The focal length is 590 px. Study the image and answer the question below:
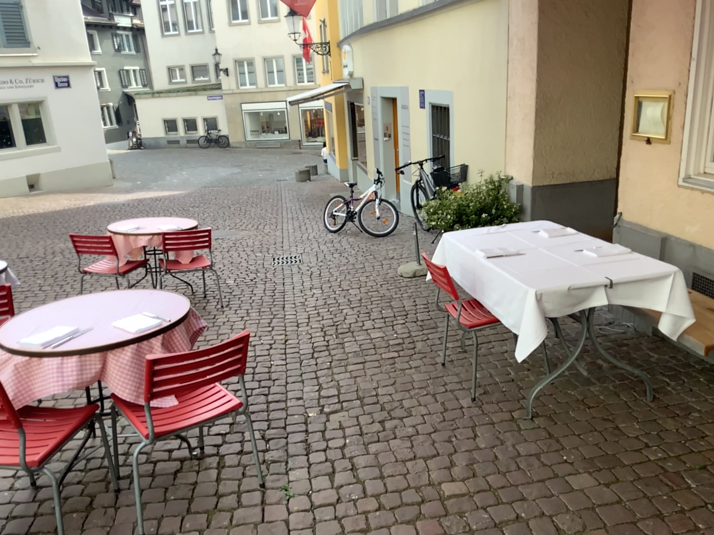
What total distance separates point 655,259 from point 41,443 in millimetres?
3392

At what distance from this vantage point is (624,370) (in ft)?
11.1

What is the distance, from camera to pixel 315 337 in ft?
14.9

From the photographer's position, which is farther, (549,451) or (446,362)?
(446,362)

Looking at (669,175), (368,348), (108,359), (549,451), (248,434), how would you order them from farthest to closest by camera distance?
1. (368,348)
2. (669,175)
3. (248,434)
4. (549,451)
5. (108,359)

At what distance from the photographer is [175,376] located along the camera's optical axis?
242cm

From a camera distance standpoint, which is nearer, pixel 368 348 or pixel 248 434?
pixel 248 434

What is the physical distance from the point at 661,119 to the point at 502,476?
2.51 metres

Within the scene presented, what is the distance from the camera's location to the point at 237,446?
2996mm

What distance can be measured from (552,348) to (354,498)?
1.58 m

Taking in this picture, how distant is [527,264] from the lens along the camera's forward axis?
3049 mm

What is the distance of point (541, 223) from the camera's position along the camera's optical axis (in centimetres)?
399

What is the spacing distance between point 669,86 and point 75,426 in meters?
3.70

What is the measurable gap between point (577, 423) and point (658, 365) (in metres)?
0.89

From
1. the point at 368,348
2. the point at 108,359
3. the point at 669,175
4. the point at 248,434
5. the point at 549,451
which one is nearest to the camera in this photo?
the point at 108,359

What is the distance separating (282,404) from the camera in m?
3.46

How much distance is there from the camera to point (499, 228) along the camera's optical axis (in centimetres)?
395

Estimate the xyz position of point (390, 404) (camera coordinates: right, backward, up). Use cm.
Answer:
(22, -331, -77)

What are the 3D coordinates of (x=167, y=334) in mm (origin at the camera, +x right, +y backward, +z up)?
(-807, -2598, -293)

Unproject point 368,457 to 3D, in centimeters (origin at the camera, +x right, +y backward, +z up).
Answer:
(8, -278, -89)

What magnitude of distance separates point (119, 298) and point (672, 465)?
2.65 meters

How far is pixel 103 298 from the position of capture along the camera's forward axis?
2965 millimetres

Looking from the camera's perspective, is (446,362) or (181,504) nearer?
(181,504)
